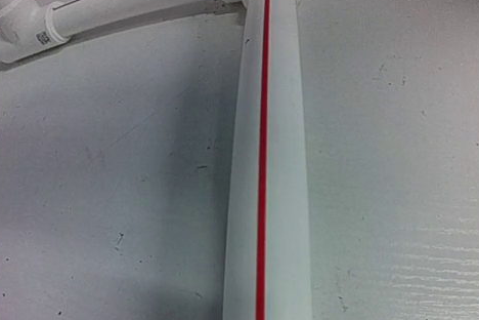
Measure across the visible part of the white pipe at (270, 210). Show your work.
True span: about 2.3 cm
Endpoints: (230, 210), (307, 211)
Apparent span = sqrt((307 - 230)^2 + (211 - 210)^2) = 77 px
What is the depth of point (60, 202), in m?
0.145
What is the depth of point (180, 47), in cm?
18.5
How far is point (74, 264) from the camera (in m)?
0.128
